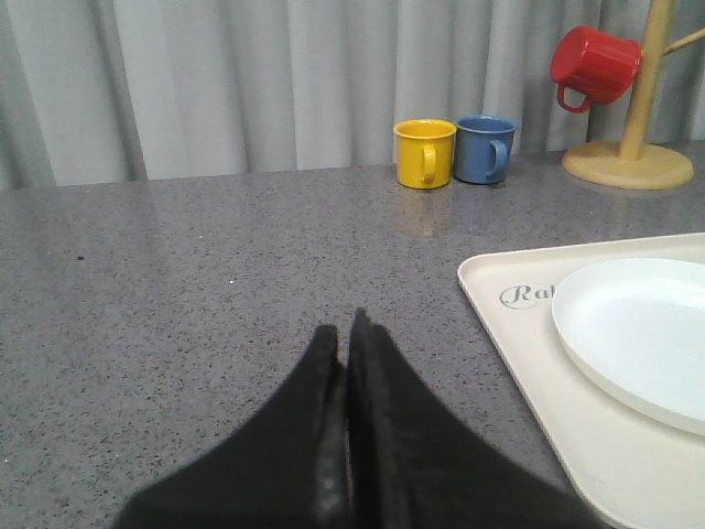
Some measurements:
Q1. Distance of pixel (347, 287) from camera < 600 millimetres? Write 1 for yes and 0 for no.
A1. 1

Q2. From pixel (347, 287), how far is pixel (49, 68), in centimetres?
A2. 46.6

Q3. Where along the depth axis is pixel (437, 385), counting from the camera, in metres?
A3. 0.360

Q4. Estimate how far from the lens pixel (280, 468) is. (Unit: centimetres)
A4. 6.6

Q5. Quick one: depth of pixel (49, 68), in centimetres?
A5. 64.6

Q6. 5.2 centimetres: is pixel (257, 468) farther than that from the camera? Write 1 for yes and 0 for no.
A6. 1

